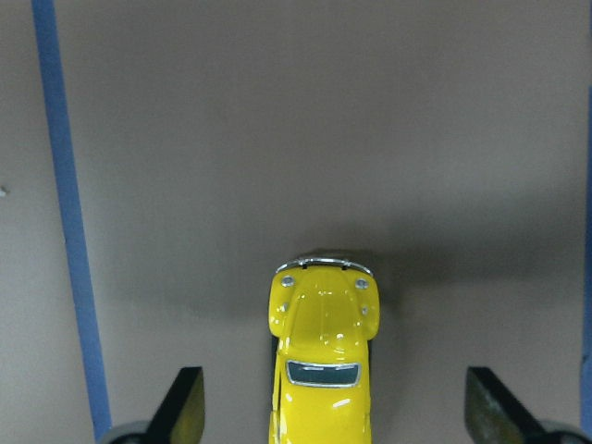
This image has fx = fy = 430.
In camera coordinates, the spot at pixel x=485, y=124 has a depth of 7 inches.
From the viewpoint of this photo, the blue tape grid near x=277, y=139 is 8 inches away.
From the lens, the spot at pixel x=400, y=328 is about 8 inches away.
